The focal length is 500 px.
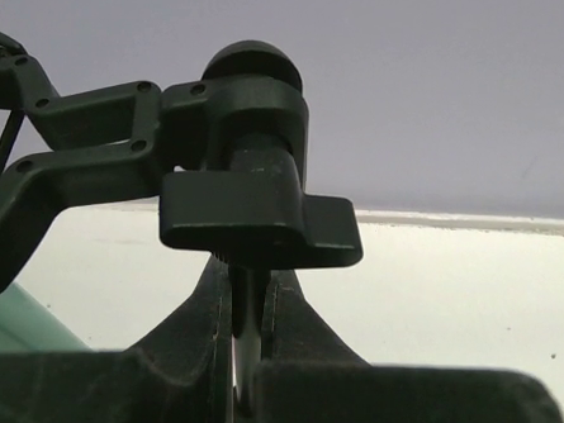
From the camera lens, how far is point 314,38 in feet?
1.120

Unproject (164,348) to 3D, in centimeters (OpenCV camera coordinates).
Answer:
(-1.9, 2.2, 8.0)

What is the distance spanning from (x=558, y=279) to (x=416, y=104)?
0.210m

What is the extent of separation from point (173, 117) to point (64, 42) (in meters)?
0.261

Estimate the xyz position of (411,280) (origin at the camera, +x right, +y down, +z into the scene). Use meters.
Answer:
(0.112, 0.060, 0.433)

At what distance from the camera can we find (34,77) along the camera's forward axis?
0.485 feet

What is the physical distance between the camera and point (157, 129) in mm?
131

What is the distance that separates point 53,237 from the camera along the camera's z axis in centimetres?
44.3

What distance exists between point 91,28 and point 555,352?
0.428 metres

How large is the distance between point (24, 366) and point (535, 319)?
45.3 cm

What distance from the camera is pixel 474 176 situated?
1.481 ft

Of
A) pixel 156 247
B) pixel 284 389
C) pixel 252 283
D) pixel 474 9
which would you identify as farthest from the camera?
pixel 156 247

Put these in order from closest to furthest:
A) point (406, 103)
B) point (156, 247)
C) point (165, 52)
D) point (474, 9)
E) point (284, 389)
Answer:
point (284, 389) < point (474, 9) < point (165, 52) < point (406, 103) < point (156, 247)

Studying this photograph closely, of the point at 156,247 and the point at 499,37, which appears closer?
the point at 499,37

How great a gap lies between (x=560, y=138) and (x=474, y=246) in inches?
4.64

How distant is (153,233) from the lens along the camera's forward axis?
452 mm

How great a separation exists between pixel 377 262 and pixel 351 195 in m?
0.070

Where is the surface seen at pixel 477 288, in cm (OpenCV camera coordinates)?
(17.0, 6.7, 43.2)

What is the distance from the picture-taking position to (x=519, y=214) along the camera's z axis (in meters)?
0.488

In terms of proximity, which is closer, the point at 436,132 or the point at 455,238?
the point at 436,132

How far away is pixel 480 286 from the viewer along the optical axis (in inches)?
17.02

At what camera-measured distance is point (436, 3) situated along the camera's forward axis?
32.0 centimetres

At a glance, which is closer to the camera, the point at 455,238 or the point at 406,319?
the point at 406,319
